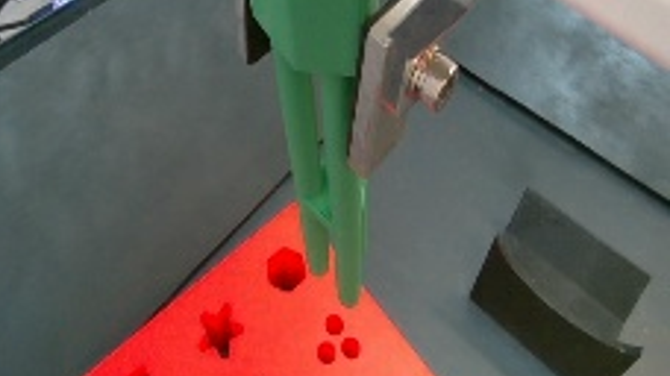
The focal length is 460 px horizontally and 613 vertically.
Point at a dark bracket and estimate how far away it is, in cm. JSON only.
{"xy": [542, 257], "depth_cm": 46.3}
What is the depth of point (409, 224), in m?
0.495
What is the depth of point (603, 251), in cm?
43.6
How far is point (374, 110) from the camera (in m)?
0.125
